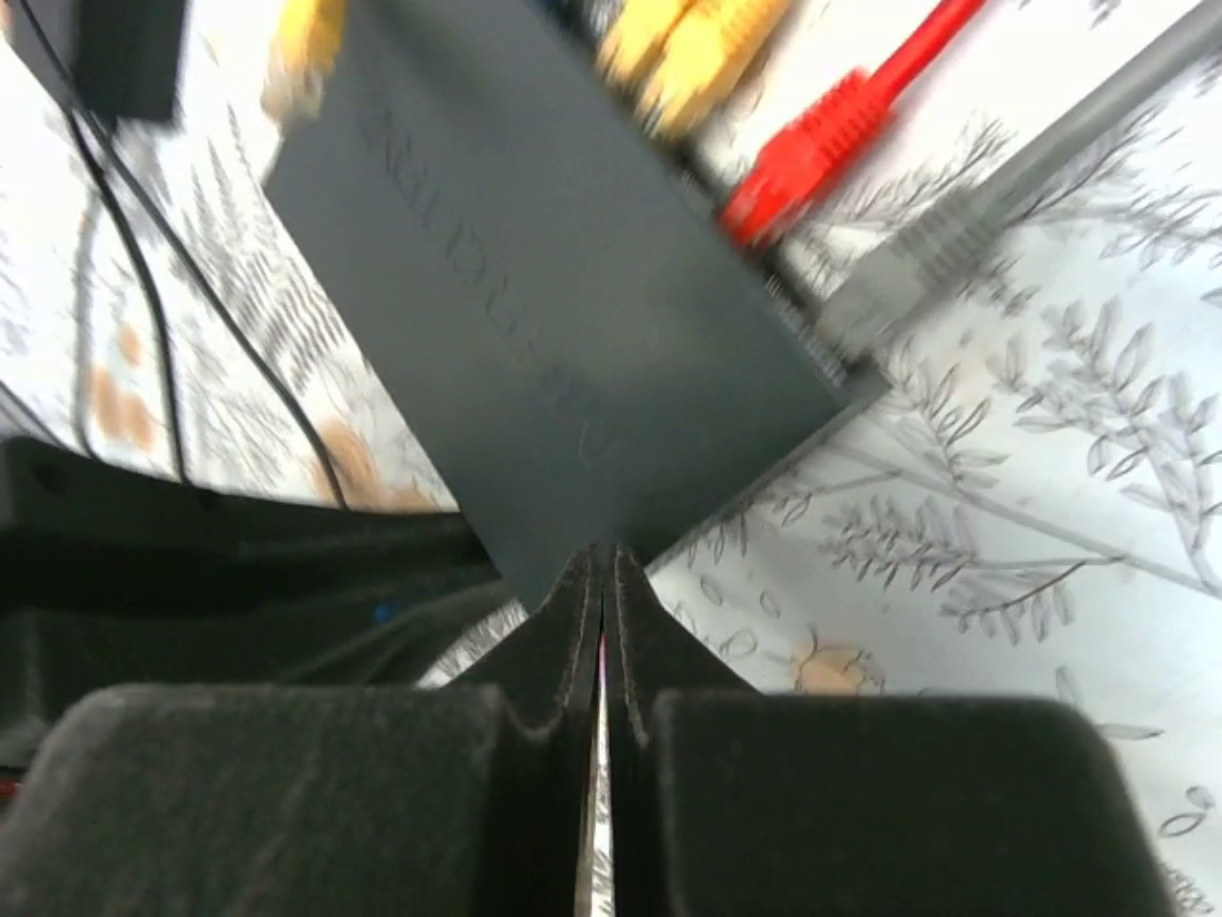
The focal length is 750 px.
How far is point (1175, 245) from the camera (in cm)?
11.5
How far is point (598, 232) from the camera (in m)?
0.150
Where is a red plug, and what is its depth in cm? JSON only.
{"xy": [804, 161], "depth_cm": 13.2}
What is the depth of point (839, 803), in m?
0.031
